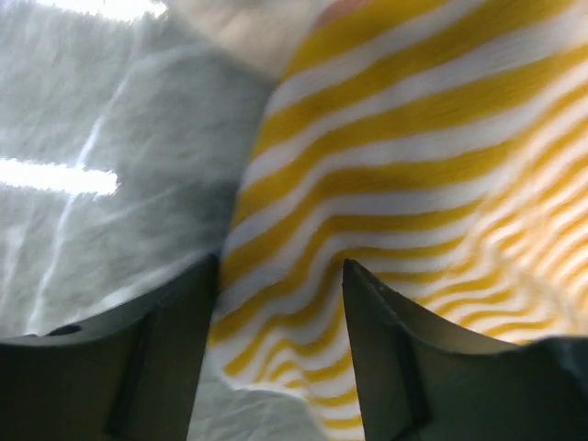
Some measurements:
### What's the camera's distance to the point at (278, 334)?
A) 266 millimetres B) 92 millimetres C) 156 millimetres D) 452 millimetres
C

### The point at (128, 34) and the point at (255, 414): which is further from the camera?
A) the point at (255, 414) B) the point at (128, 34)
A

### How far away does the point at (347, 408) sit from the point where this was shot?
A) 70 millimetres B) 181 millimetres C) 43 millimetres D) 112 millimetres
B

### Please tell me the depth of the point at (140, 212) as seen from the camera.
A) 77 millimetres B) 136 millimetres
B

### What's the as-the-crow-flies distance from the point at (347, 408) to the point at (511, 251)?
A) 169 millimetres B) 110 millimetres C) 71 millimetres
B

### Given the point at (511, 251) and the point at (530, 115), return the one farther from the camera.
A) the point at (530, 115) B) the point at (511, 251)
B

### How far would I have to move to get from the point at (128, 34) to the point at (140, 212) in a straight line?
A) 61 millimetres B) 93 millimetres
A

